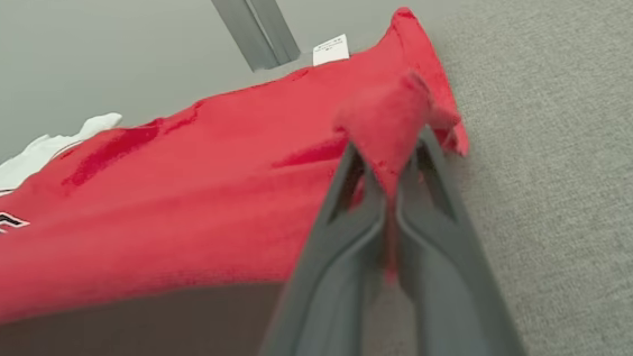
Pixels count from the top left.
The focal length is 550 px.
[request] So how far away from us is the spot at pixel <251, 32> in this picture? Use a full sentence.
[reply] The spot at pixel <251, 32> is at a depth of 28.5 in.
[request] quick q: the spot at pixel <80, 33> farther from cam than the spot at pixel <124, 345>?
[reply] Yes
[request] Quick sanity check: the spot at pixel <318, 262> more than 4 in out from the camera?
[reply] No
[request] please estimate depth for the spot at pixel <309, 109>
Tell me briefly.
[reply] The depth of the spot at pixel <309, 109> is 12.7 in.
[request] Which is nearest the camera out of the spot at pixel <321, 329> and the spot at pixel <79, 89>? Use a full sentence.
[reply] Out of the spot at pixel <321, 329> and the spot at pixel <79, 89>, closest to the camera is the spot at pixel <321, 329>.
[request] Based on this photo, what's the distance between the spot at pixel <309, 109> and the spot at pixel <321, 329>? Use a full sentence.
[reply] In the real scene, the spot at pixel <309, 109> and the spot at pixel <321, 329> are separated by 10.3 in, point to point.
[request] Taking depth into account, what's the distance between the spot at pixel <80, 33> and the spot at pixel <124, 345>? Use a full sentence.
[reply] A straight line from the spot at pixel <80, 33> to the spot at pixel <124, 345> would be 22.9 in long.
